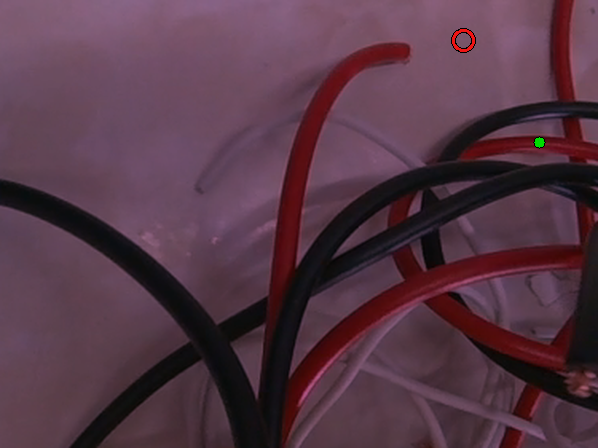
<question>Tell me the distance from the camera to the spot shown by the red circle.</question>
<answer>12.3 centimetres</answer>
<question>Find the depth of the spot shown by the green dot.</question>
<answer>12.3 centimetres</answer>
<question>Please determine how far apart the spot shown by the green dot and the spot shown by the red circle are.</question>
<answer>2.4 centimetres</answer>
